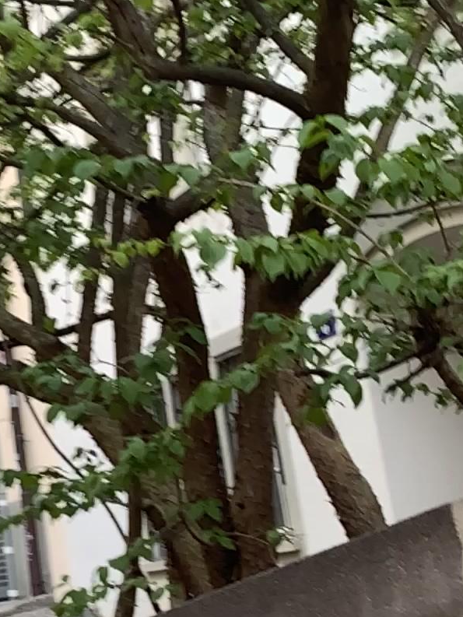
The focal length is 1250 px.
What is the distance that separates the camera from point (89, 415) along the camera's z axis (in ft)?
7.84

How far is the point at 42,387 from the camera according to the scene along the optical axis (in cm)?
242

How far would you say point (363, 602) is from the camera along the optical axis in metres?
1.84

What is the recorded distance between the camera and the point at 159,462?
2168 millimetres

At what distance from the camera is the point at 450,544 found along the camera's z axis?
1.72 meters
